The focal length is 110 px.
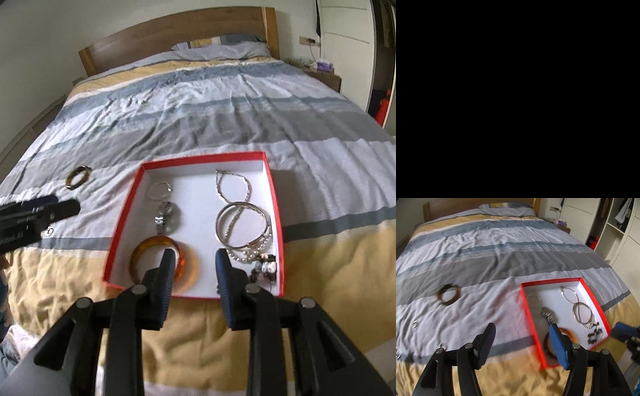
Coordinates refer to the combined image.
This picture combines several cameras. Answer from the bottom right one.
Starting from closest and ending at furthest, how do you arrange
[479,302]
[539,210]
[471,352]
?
[471,352] → [479,302] → [539,210]

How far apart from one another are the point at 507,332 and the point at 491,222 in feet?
3.155

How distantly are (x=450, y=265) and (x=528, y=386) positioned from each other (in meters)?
0.453

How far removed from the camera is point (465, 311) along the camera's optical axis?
237 mm

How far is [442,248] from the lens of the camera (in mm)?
437

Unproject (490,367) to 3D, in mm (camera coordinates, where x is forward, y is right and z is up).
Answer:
(166, -55, -136)

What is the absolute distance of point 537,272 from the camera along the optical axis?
0.344 m

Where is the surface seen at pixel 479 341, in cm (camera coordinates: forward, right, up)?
(7.9, -3.2, -3.7)

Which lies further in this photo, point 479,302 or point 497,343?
point 479,302

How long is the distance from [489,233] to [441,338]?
0.646 metres

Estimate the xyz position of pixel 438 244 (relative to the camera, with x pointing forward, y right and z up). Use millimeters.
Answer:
(472, -512, 333)

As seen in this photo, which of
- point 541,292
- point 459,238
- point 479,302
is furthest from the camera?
point 459,238

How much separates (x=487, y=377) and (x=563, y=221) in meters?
2.068

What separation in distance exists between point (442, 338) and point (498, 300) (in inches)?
6.77

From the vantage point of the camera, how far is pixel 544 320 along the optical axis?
245 millimetres

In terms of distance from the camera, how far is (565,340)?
80 mm

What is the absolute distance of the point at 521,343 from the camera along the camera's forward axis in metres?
0.206

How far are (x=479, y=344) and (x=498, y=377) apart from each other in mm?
138

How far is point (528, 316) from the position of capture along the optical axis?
0.735 feet

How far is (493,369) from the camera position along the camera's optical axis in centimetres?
16.4

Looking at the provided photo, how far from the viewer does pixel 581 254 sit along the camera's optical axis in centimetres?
49.1

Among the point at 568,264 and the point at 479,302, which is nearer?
the point at 479,302

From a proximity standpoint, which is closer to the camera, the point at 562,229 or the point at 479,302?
the point at 479,302
